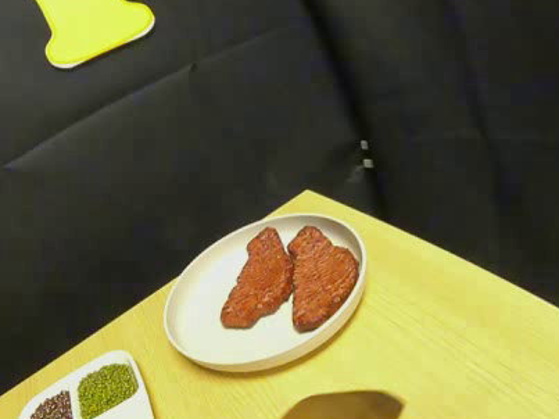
Q1. what depth is pixel column 427, row 249 at
a) 8.5 cm b) 84.7 cm c) 39.4 cm d) 18.4 cm
A1. c) 39.4 cm

Q2. How much is the distance from pixel column 132, row 265 to pixel column 427, row 249?
a) 66.9 cm b) 41.7 cm
A2. b) 41.7 cm

Q3. I want to know how far pixel column 545, row 269 is from the camera.
a) 74.5 cm b) 128.0 cm
A3. a) 74.5 cm

